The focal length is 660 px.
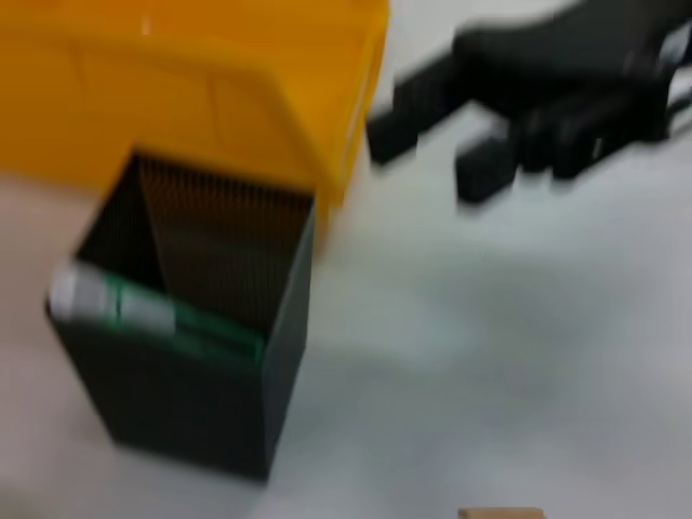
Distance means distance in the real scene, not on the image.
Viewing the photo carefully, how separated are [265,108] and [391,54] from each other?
186 mm

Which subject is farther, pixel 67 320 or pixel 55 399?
pixel 55 399

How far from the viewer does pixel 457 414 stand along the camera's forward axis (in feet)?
0.94

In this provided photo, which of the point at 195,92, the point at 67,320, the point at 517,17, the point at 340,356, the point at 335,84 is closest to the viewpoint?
the point at 67,320

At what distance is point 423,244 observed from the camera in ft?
1.11

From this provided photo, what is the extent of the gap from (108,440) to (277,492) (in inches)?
2.84

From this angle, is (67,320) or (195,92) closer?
(67,320)

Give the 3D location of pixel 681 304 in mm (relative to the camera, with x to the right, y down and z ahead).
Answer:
(170, 21, 330)

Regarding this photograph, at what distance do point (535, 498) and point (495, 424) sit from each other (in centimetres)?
3.3

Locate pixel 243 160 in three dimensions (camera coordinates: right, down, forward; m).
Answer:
(-0.040, -0.044, 0.281)

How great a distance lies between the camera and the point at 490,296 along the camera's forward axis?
0.32 m

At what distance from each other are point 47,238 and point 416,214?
0.19 metres

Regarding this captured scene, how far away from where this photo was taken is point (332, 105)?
0.38 m

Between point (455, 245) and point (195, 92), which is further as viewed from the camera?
point (455, 245)

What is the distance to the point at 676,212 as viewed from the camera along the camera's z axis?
1.196ft

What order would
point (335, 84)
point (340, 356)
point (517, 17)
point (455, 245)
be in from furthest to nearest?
point (517, 17), point (335, 84), point (455, 245), point (340, 356)

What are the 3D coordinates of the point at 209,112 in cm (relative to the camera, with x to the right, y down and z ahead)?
(-5.2, -6.0, 26.4)

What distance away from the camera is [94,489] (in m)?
0.26

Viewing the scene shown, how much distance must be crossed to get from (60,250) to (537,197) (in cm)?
24.8

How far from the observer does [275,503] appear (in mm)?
262

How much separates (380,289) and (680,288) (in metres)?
0.15

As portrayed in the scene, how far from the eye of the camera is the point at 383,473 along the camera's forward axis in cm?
27.2

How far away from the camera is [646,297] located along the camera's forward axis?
13.00 inches
